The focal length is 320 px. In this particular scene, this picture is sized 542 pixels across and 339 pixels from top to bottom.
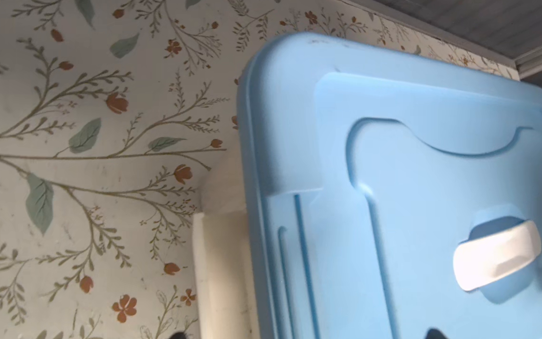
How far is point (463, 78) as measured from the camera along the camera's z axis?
0.208 meters

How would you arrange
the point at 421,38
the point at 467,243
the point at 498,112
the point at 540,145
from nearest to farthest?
the point at 467,243
the point at 498,112
the point at 540,145
the point at 421,38

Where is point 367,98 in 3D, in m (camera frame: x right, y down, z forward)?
(0.051, -0.034, 0.161)

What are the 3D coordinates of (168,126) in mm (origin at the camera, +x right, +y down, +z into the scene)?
(-88, -35, 293)

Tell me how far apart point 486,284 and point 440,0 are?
20.31 inches

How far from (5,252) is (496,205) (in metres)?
0.326

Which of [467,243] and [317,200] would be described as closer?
[317,200]

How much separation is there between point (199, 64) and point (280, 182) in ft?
0.750

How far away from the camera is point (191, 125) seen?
0.995 feet

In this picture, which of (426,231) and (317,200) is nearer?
(317,200)

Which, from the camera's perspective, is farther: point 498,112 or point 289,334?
point 498,112

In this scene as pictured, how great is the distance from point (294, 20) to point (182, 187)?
0.238 metres

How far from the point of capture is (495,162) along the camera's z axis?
0.211 metres

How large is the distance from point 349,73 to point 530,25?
72.0 cm

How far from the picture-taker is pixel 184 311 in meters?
0.267

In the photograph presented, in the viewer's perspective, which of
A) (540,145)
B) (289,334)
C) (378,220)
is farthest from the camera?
(540,145)

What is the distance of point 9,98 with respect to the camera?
0.247 metres

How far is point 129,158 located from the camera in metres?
0.274

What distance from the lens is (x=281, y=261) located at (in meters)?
0.119

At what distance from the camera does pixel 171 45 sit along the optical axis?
1.019 ft

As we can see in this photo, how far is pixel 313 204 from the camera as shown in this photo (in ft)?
0.432

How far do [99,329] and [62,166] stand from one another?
0.113 meters

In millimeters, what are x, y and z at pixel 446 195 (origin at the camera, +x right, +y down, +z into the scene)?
(103, 14, 176)
